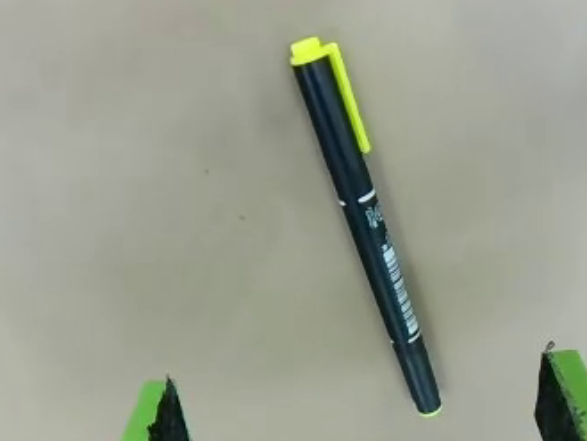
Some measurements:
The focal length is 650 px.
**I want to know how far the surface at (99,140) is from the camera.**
19.4 centimetres

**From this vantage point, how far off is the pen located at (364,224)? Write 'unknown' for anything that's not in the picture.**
18.9 centimetres

